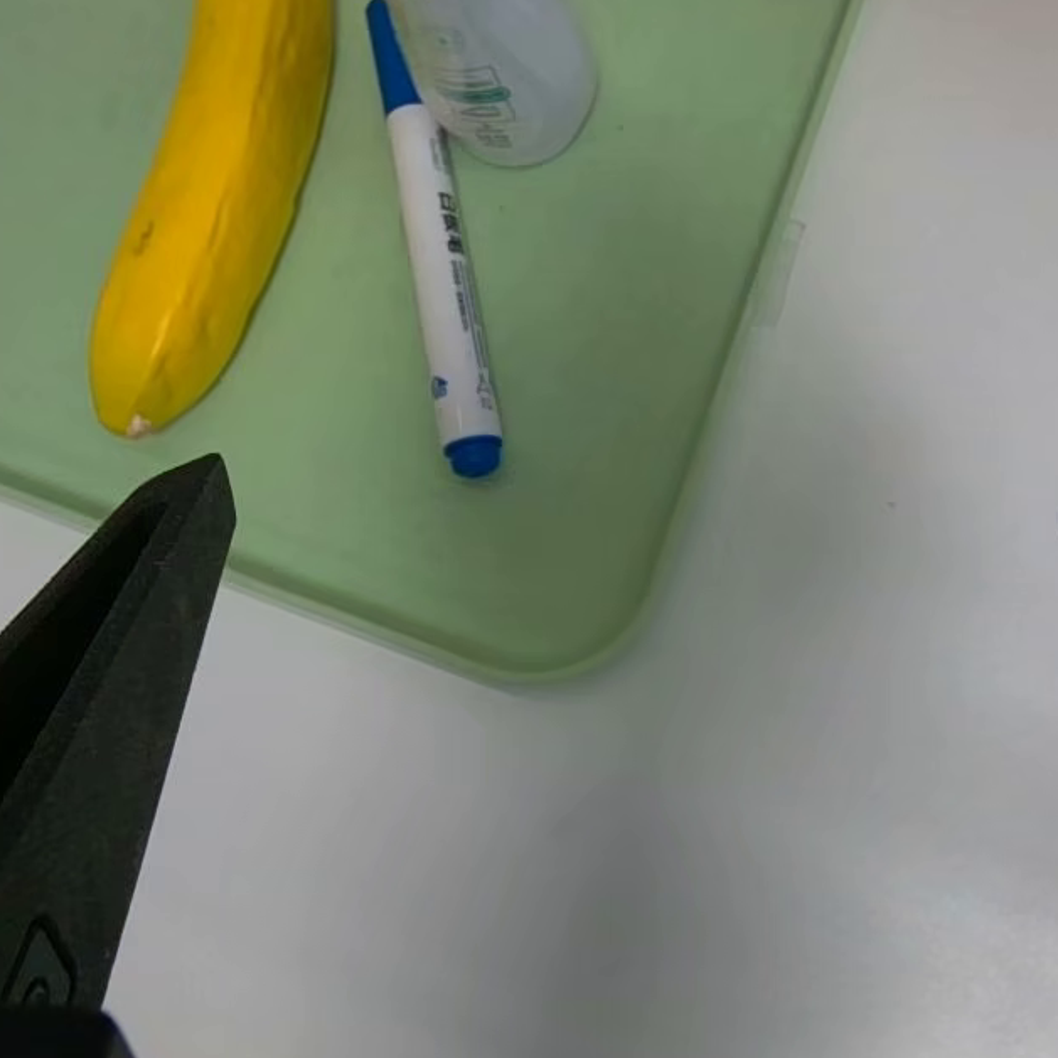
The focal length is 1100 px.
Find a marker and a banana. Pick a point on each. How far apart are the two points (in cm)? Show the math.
Marker: at (470, 433), depth ≈ 28.4 cm
Banana: at (240, 138), depth ≈ 29.4 cm
Difference in the image plane ≈ 10.3 cm
Depth difference = 29.4 − 28.4 = 1.0 cm
Total distance = √(difference in the image plane² + depth difference²) = √(10.3² + 1.0²) = 10.3 cm
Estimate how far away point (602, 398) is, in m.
0.294
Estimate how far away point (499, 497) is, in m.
0.296
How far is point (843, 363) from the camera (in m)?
0.283
